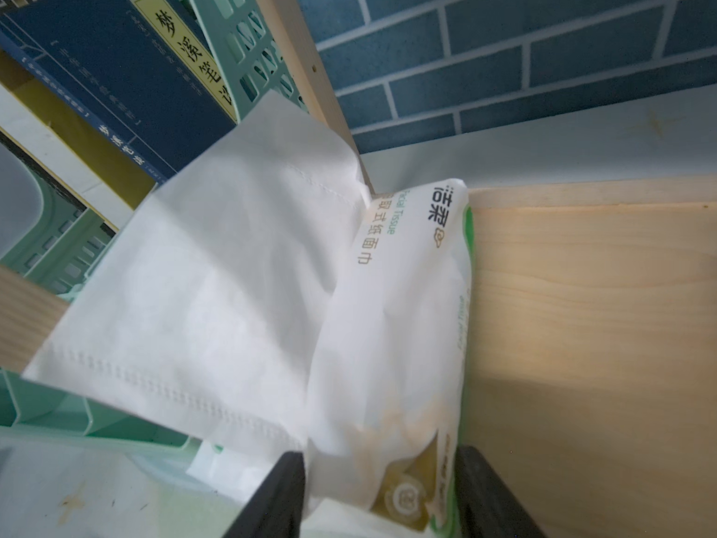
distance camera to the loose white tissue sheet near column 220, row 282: 0.107 m.
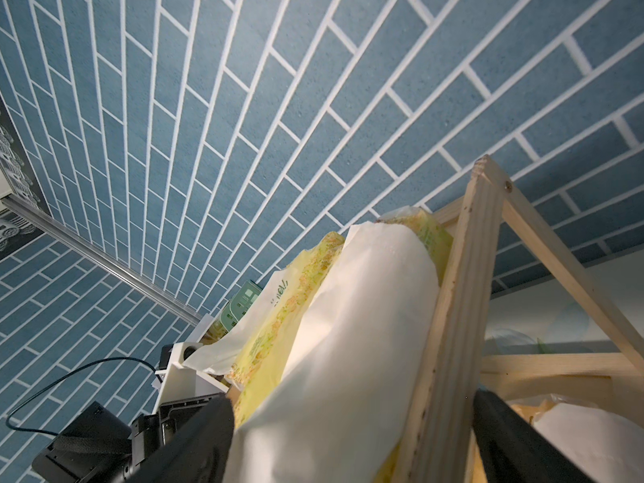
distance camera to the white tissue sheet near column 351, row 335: 0.099 m.
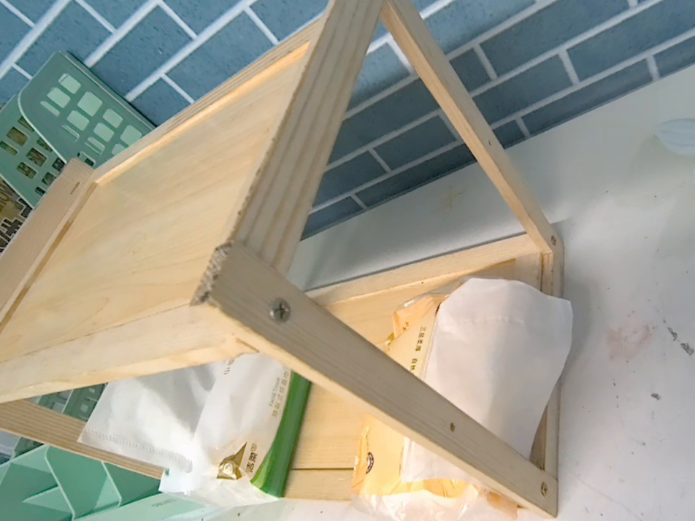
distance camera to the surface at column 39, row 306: 0.331 m.
